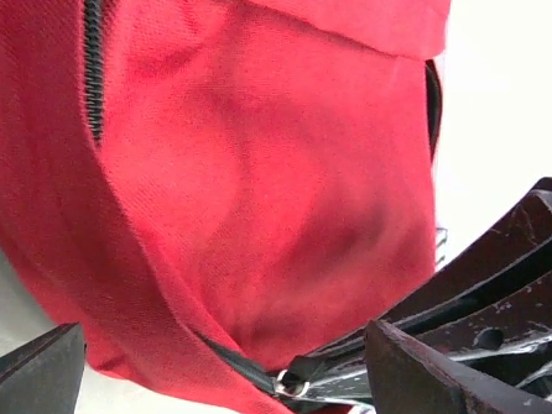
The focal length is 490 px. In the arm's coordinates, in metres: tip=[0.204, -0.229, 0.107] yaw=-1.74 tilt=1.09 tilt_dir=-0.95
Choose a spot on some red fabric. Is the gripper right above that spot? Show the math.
Red fabric: pixel (250, 207)
Where the gripper would land: (214, 332)
Offset right in the picture ~ 0.054 m
Offset up in the picture ~ 0.036 m
Picture right, in the arm's axes = (cos(yaw), sin(yaw)) = (cos(-1.74), sin(-1.74)) = (-0.168, -0.986)
Picture up, in the arm's axes = (-sin(yaw), cos(yaw)) = (0.986, -0.168)
Move = offset right * picture right + offset up * picture up = 0.054 * (-0.168, -0.986) + 0.036 * (0.986, -0.168) = (0.026, -0.059) m
Goal = tip + move = (0.204, -0.229) + (0.026, -0.059) = (0.230, -0.288) m
Length of the move = sqrt(0.026**2 + (-0.059)**2) = 0.064 m
Lined up (within 0.02 m)? 0.064 >= 0.02, so no
